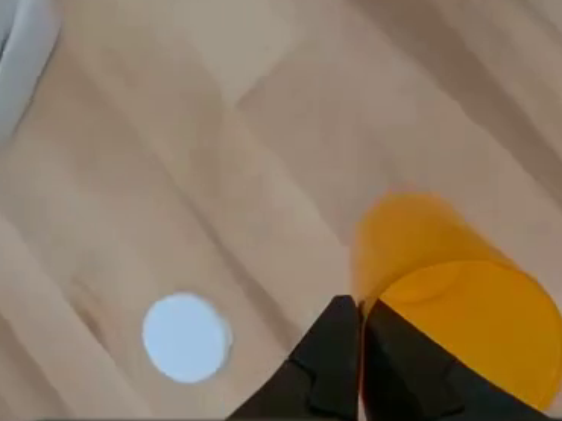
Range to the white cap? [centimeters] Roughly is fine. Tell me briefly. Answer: The white cap appears at a camera distance of 25 cm.
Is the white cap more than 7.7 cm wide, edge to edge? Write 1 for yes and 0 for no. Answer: 0
